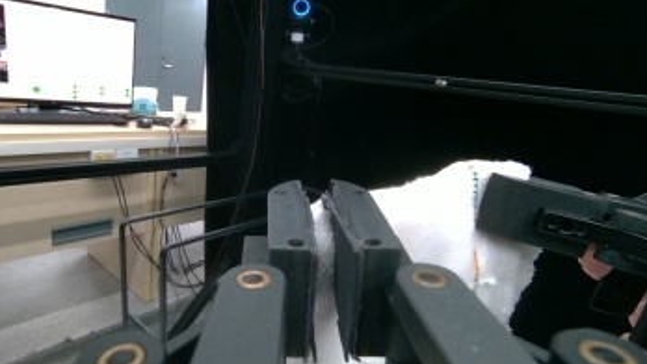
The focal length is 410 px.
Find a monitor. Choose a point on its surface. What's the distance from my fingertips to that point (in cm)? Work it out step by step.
Where the fingertips would meet: pixel (308, 220), depth ≈ 11.4 cm
Monitor: pixel (41, 54), depth ≈ 147.1 cm
Ahead = object depth - fingertip depth = 147.1 - 11.4 = 135.7 cm
Right of the fingertips ≈ -86.2 cm
Down from the fingertips ≈ -51.7 cm
Straight-line distance = √(ahead² + right² + down²) = √(135.7² + (-86.2)² + (-51.7)²) = 168.9 cm
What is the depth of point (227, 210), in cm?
150.2
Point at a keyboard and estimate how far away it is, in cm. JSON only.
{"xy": [45, 117], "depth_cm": 140.3}
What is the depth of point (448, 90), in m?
1.028
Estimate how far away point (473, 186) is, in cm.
16.2
